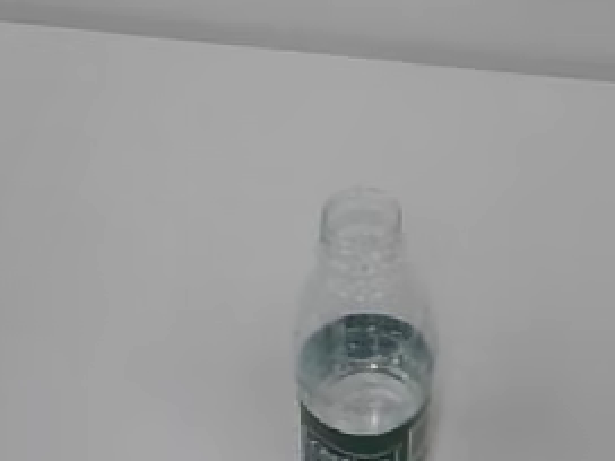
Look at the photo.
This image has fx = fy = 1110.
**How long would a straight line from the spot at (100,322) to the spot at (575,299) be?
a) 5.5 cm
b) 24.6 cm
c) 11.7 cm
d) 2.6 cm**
b

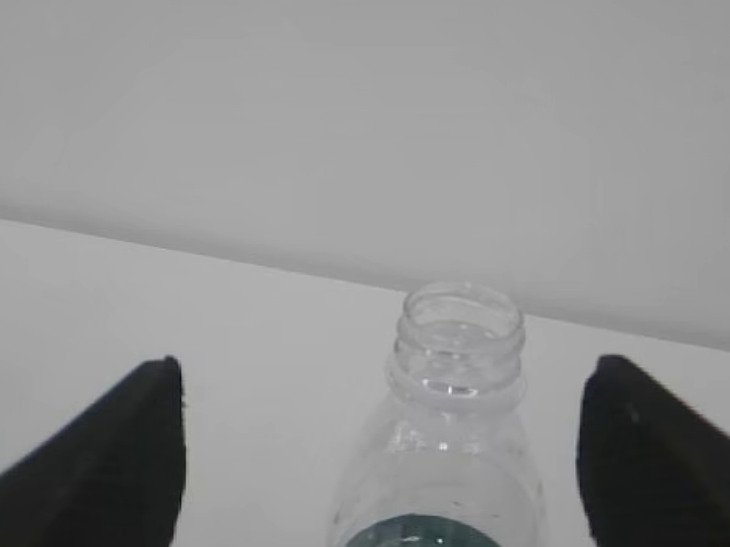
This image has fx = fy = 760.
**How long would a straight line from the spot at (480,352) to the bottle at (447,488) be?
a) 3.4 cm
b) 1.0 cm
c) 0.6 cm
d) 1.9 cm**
a

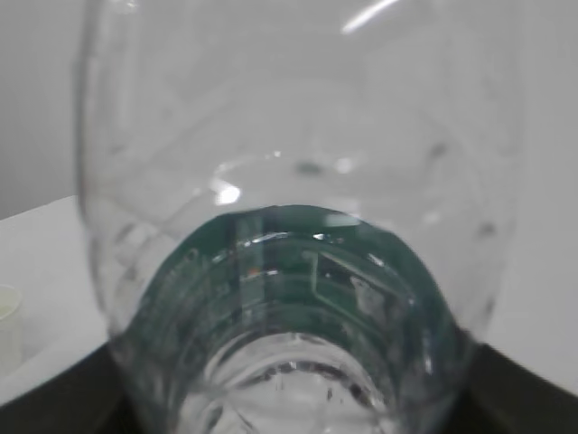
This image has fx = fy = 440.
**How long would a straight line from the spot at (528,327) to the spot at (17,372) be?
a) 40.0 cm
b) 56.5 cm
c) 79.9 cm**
b

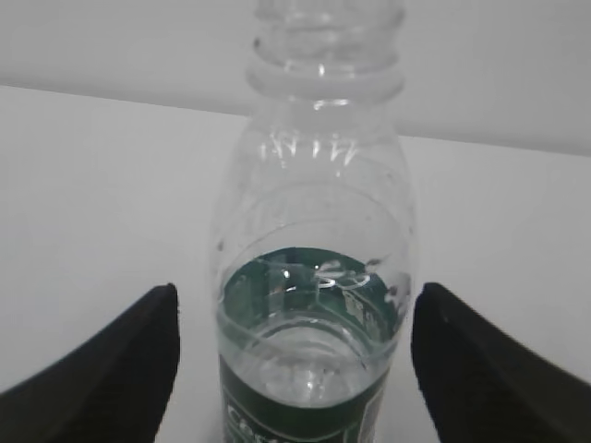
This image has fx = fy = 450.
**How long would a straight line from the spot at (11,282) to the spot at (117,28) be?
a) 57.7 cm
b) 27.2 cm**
b

